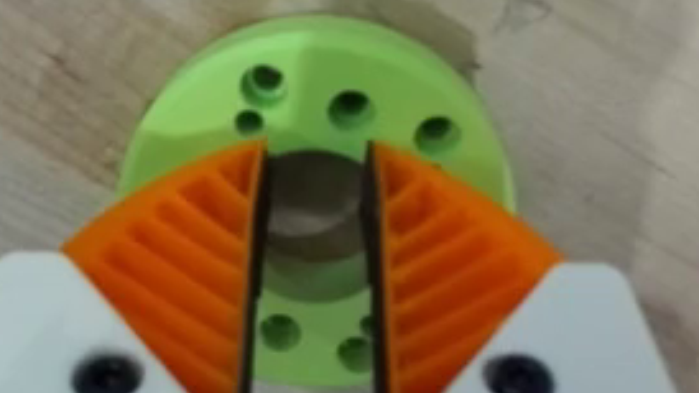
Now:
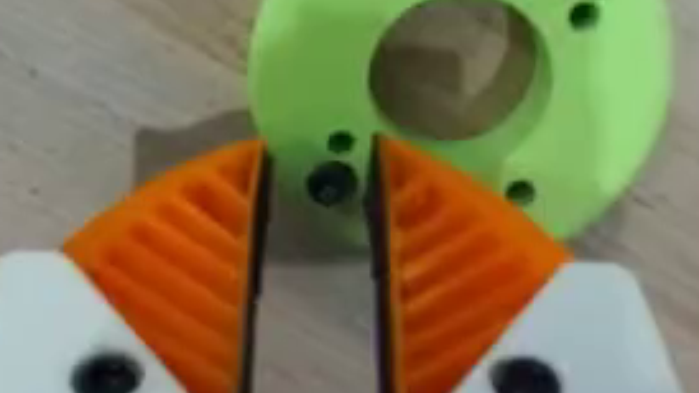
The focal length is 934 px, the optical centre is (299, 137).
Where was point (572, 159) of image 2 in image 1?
hidden
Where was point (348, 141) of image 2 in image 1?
hidden
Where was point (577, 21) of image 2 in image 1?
hidden
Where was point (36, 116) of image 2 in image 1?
out of view
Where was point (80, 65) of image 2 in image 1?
out of view
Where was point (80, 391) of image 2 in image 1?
on the gripper
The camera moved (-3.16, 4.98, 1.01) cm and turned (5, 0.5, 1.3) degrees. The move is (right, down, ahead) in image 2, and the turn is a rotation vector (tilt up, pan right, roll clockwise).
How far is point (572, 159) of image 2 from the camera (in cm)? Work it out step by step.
Same point in image 1: hidden, so can't triangulate
Depth ≈ 20.0 cm
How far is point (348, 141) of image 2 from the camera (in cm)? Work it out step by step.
Same point in image 1: hidden, so can't triangulate
Depth ≈ 21.4 cm
